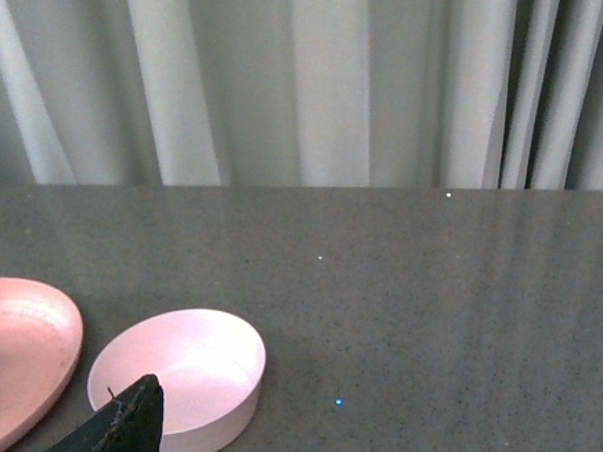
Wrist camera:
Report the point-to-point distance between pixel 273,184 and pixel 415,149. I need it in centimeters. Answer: About 19.7cm
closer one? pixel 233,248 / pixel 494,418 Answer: Pixel 494,418
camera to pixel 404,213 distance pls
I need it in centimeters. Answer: About 66.3cm
